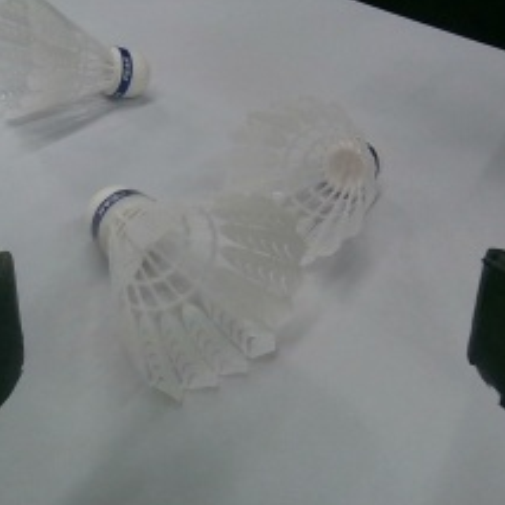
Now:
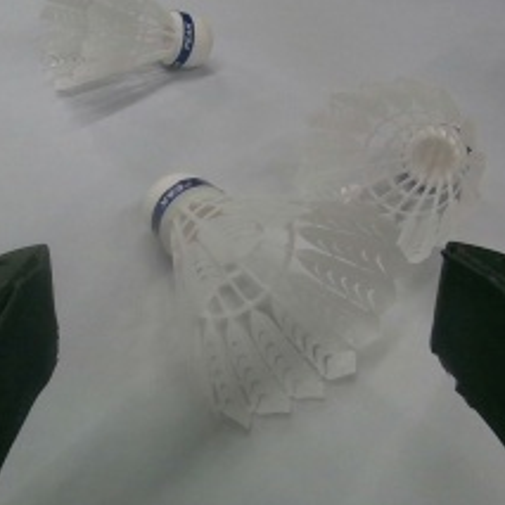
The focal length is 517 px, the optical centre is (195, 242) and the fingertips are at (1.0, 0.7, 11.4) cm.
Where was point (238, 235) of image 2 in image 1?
[167, 236]
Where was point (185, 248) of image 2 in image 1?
[119, 248]
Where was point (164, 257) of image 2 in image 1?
[103, 260]
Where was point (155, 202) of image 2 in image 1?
[93, 212]
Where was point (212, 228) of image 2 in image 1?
[142, 229]
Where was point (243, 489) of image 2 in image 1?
[175, 452]
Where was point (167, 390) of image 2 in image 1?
[107, 374]
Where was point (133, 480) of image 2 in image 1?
[77, 449]
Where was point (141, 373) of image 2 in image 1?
[84, 361]
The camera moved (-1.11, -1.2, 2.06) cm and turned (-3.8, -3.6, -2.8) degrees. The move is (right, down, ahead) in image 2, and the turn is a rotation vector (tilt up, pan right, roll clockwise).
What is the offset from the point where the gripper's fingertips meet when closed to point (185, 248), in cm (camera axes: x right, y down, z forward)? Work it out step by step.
Match in image 1: (119, 248)
Lens distortion: small
Corrected for the turn = (119, 248) rotated by (3.8, 3.6, 2.8) degrees = (152, 211)
Shift in y = 211 - 248 = -37 px
Pixels from centre = 211 - 242 = -31 px
Depth = (focal length · move down - pixels from centre · move ahead) / shift = (517 · (-1.2) - (-31) · 2.06) / (-37) = (-620.4 - (-63.86)) / (-37) = -556.54 / (-37) = 15.0 cm
Right of the camera = (x - centre x) · depth / focal length = (185 - 195) · 15.0 / 517 = -0.3 cm
Down from the camera = (y - centre y) · depth / focal length = (248 - 242) · 15.0 / 517 = 0.2 cm
From the fingertips = (right, down, depth) - fingertips = (-0.3, 0.2, 15.0) - (1.0, 0.7, 11.4) = (-1.3, -0.5, 3.6) cm
Between the fingers? no
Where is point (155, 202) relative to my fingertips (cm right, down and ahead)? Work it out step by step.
Match in image 1: (93, 212)
Lens distortion: small
Corrected for the turn = (93, 212) rotated by (3.8, 3.6, 2.8) degrees = (128, 174)
Shift in y = 174 - 202 = -28 px
Pixels from centre = 174 - 242 = -68 px
Depth = (focal length · move down - pixels from centre · move ahead) / shift = (517 · (-1.2) - (-68) · 2.06) / (-28) = (-620.4 - (-140.08)) / (-28) = -480.32 / (-28) = 17.2 cm
Right of the camera = (x - centre x) · depth / focal length = (155 - 195) · 17.2 / 517 = -1.3 cm
Down from the camera = (y - centre y) · depth / focal length = (202 - 242) · 17.2 / 517 = -1.3 cm
From the fingertips = (right, down, depth) - fingertips = (-1.3, -1.3, 17.2) - (1.0, 0.7, 11.4) = (-2.3, -2.0, 5.8) cm
Between the fingers? no
